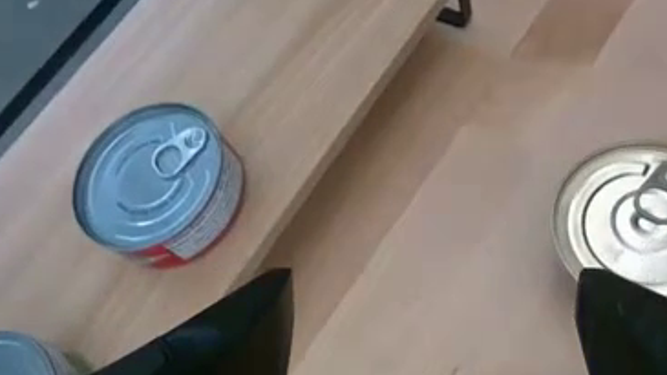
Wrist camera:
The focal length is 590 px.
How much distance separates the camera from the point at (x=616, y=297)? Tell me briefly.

0.088 m.

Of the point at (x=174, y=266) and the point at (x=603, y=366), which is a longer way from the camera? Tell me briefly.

the point at (x=174, y=266)

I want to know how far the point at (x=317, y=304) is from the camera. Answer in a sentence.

Its depth is about 0.332 m.

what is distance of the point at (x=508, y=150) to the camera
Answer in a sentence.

The point at (x=508, y=150) sits about 0.340 m away.

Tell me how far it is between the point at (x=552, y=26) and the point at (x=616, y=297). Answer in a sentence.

I'd say 0.321 m.

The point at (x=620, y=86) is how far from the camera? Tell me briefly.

Approximately 0.339 m.

